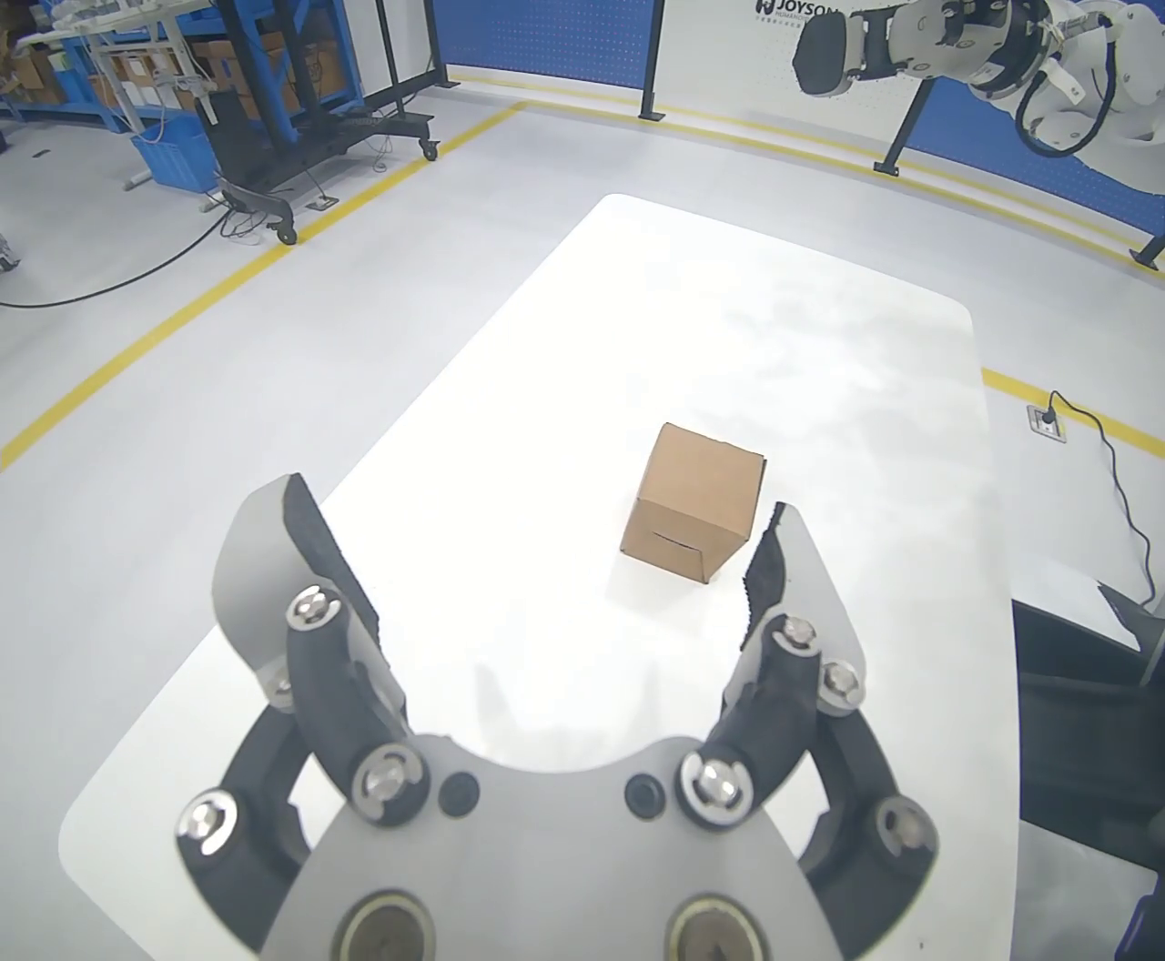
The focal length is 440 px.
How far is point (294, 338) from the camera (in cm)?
144.1
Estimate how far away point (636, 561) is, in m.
0.37
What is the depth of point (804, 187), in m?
2.16
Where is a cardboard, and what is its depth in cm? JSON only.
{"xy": [693, 511], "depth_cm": 30.3}
